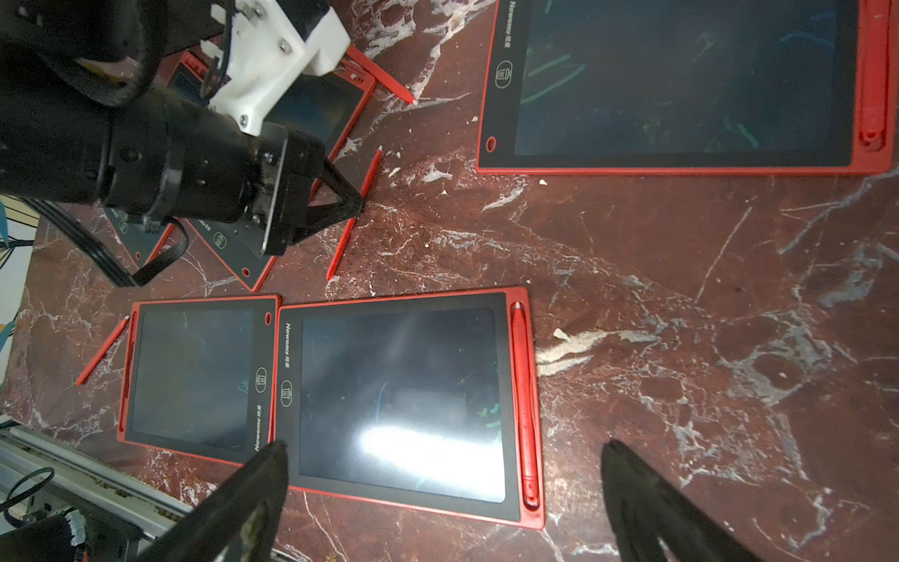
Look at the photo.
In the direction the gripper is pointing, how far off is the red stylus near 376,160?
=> About 0.228 meters.
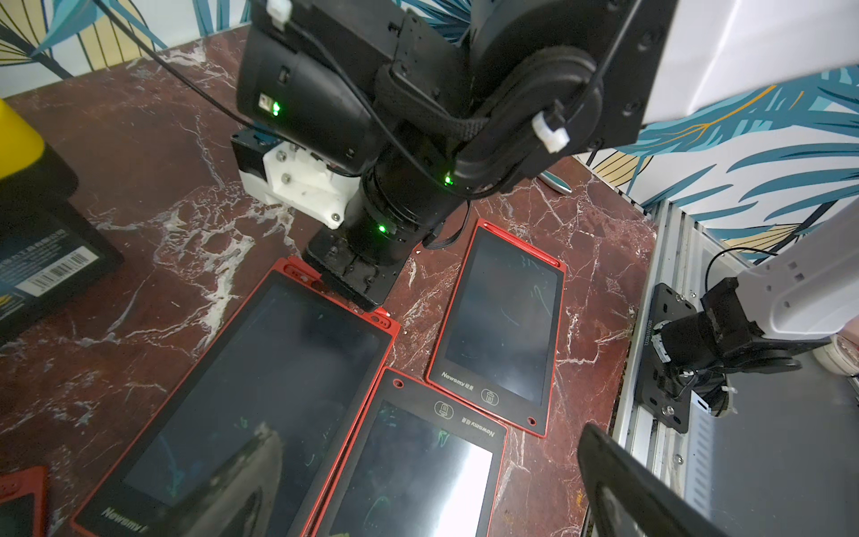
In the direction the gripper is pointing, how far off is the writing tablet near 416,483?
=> About 0.095 meters.
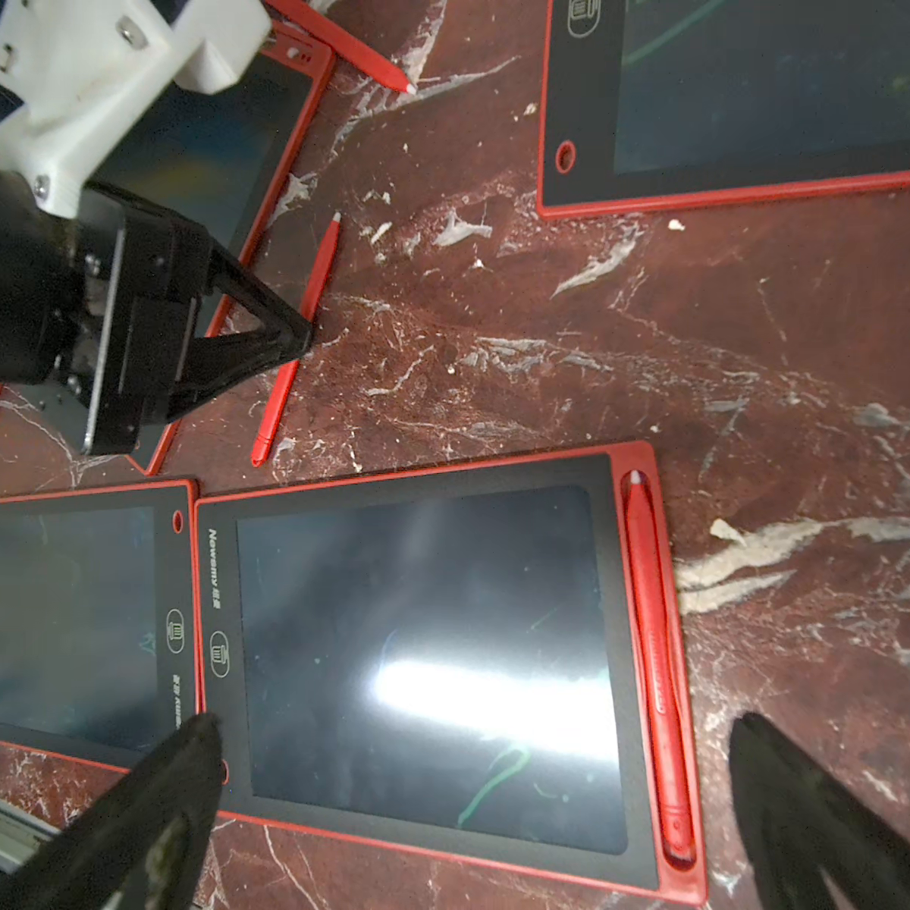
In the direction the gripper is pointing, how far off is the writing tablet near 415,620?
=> About 0.097 meters.
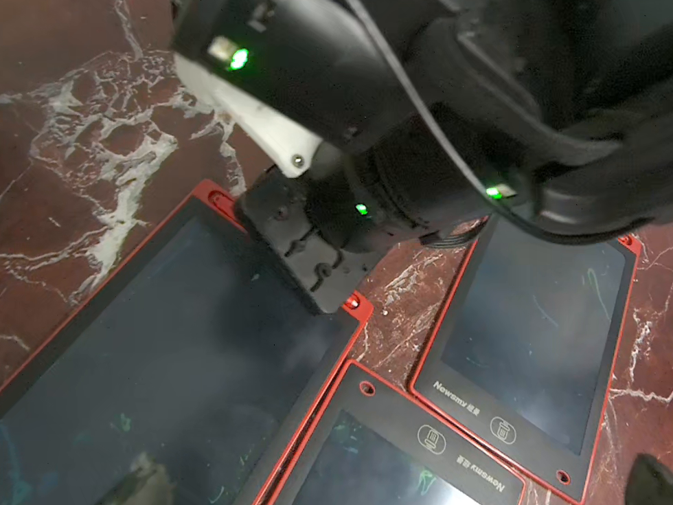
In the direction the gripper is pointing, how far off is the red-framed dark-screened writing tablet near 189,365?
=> About 0.143 meters.
